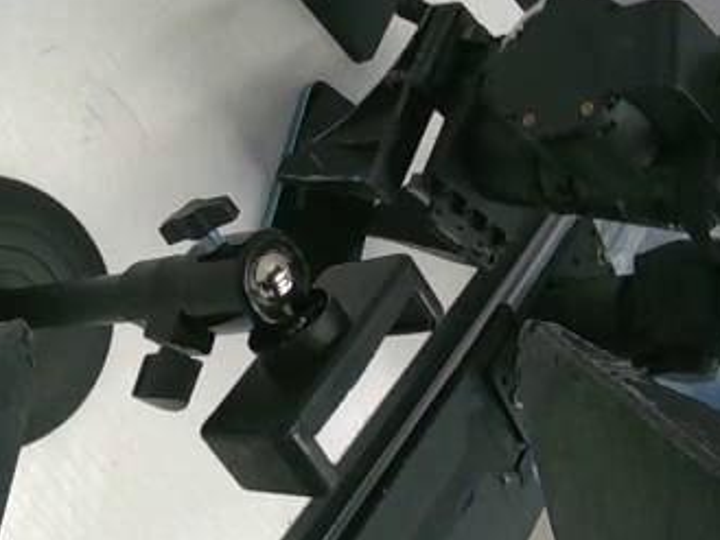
The horizontal offset in the image from the tool tip to the small black knob at (198, 217) is 2 centimeters to the left.
The gripper's remaining advance to be level with the small black knob at (198, 217) is 6 centimeters.
